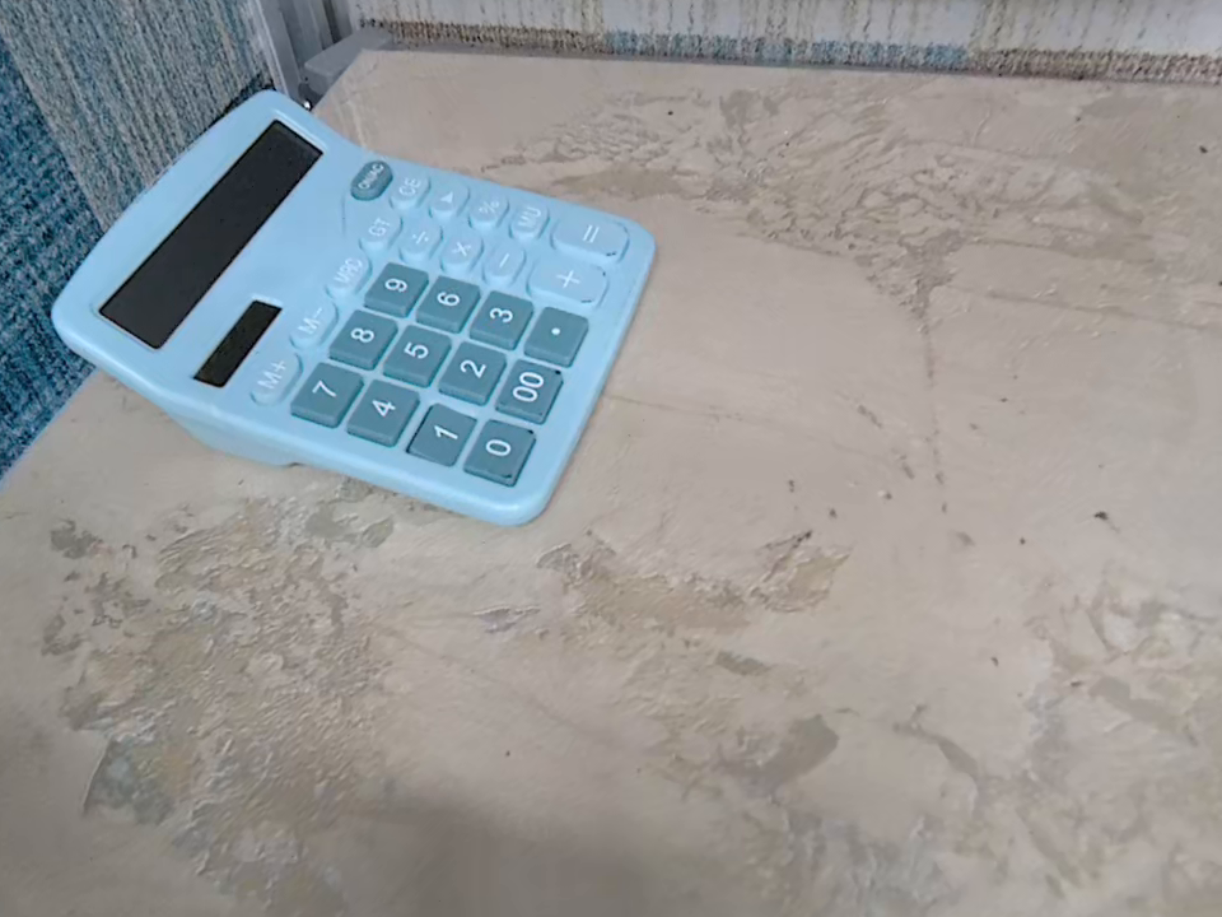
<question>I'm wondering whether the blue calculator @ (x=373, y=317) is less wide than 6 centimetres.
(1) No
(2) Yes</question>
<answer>(1)</answer>
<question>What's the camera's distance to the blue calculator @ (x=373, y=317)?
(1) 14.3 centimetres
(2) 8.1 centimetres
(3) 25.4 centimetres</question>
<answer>(3)</answer>
